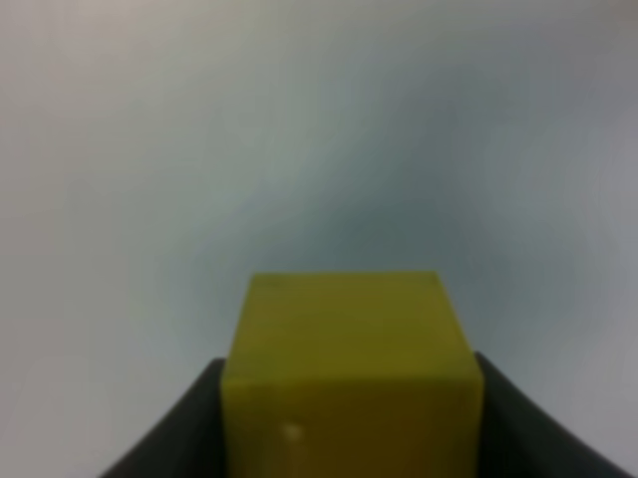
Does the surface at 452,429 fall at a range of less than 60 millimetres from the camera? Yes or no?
no

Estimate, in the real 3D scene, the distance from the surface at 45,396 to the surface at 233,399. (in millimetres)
174 millimetres

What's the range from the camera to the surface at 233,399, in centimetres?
11 centimetres

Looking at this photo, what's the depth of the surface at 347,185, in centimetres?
24 centimetres

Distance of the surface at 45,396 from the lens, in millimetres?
247 millimetres

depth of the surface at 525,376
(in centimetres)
11 centimetres

